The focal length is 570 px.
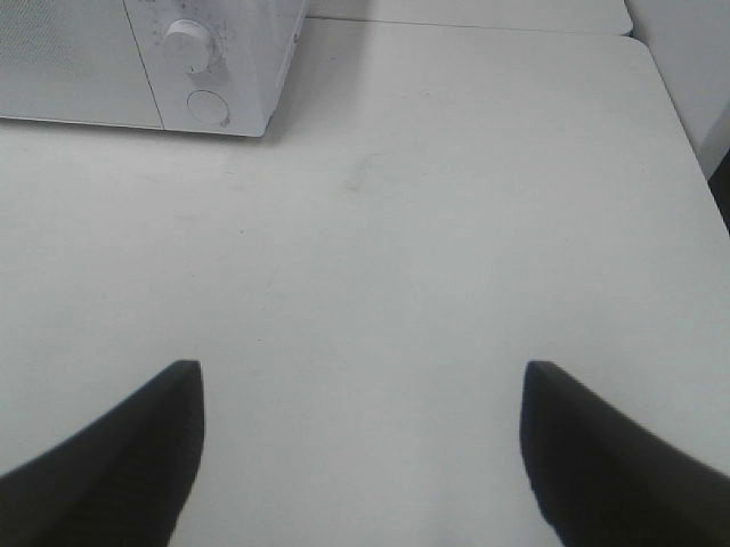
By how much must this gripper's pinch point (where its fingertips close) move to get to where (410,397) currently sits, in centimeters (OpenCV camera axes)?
(2.9, 6.4, 25.4)

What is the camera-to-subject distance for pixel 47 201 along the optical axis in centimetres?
48.6

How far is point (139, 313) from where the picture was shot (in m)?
0.414

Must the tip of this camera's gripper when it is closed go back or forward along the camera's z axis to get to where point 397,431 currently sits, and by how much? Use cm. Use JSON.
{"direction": "forward", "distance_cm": 23.8}

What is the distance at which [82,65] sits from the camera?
480mm

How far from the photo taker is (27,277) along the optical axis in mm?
433

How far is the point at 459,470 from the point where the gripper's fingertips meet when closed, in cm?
25.1

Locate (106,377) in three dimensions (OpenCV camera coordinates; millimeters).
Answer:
(-171, 83, 381)

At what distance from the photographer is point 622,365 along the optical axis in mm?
393

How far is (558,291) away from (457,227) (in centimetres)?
9.5

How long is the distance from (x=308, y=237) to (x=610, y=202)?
0.865 feet

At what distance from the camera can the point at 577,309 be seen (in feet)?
1.387

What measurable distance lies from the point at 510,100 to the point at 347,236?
0.255 metres

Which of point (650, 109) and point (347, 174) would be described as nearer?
point (347, 174)

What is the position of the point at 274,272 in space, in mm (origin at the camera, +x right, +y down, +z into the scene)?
(-70, 16, 439)

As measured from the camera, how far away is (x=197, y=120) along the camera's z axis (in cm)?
51.0

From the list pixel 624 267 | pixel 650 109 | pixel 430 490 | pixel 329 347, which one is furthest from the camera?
pixel 650 109

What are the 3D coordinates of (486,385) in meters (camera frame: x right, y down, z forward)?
(0.081, 0.089, 0.381)

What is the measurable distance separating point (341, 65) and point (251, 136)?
0.546 feet

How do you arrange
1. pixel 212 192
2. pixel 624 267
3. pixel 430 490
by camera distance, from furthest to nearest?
pixel 212 192
pixel 624 267
pixel 430 490

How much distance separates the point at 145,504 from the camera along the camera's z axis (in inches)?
3.50

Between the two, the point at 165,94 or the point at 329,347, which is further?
the point at 165,94

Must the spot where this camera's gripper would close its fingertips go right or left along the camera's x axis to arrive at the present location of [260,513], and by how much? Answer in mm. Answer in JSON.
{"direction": "left", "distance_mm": 60}

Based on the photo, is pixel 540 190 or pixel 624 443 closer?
pixel 624 443

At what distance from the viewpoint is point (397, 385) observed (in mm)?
379

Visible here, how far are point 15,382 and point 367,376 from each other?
0.231 metres

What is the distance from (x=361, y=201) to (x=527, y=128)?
19.6cm
